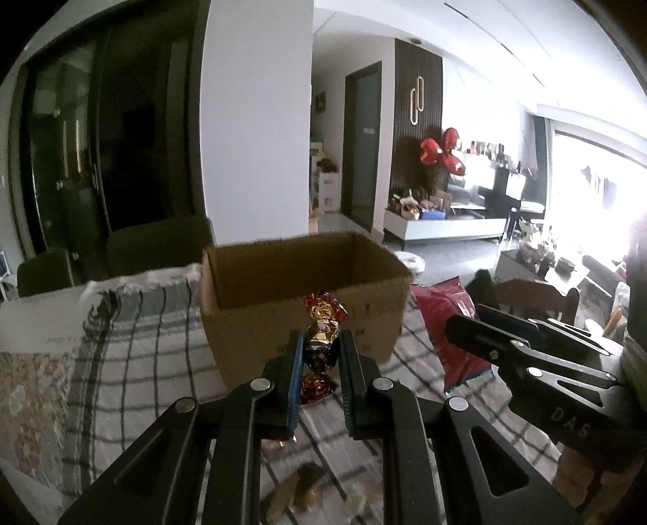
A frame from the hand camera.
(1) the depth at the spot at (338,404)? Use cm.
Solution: 27.9cm
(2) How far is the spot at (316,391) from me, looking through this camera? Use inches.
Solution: 4.2in
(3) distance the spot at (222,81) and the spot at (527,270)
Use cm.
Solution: 227.9cm
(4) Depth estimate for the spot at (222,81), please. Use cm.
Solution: 89.8cm
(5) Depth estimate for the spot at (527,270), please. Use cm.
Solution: 136.5cm
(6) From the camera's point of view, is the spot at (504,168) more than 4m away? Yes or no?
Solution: no
